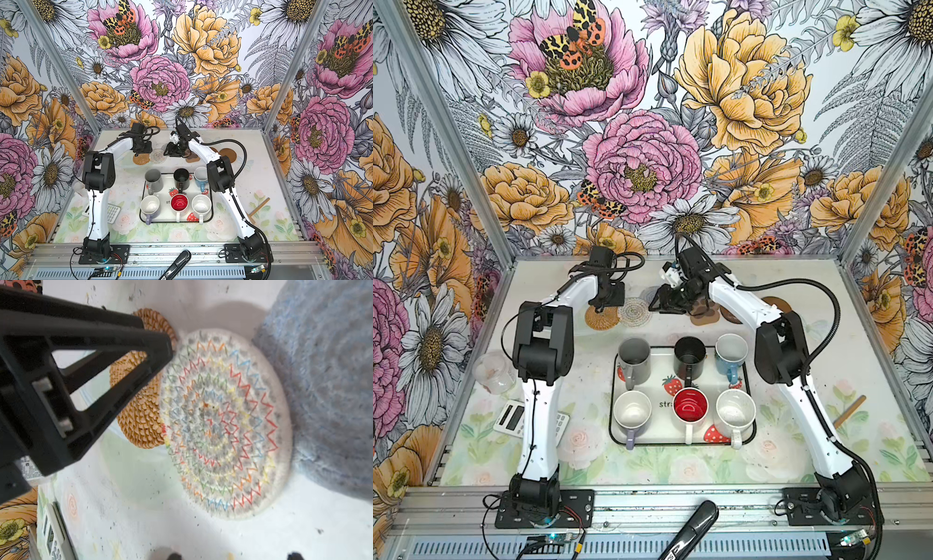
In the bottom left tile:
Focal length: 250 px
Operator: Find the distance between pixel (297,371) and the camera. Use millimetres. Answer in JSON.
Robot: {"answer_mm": 112}
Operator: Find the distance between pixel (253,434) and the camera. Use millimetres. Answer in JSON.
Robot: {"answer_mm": 126}
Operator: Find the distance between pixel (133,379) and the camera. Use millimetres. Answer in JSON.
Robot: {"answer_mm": 148}
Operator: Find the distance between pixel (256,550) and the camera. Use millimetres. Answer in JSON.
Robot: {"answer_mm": 143}
